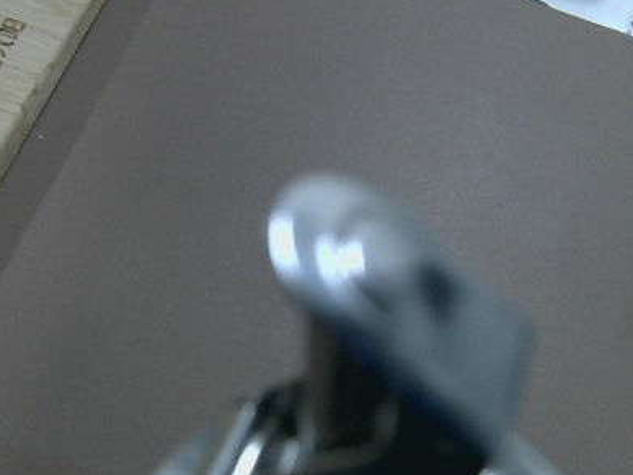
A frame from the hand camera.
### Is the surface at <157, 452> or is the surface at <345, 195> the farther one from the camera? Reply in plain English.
In this photo, of the surface at <157, 452> and the surface at <345, 195>, the more distant one is the surface at <345, 195>.

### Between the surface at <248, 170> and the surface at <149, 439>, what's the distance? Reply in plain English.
Going straight from the surface at <248, 170> to the surface at <149, 439> covers 12.7 centimeters.

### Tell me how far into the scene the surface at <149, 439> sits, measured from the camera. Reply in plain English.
The range from the camera to the surface at <149, 439> is 27.3 centimeters.

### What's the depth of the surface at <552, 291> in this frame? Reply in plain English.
From where the picture was taken, the surface at <552, 291> is about 33.4 centimeters away.

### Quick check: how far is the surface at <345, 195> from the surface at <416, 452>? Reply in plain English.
The direct distance between the surface at <345, 195> and the surface at <416, 452> works out to 17.2 centimeters.

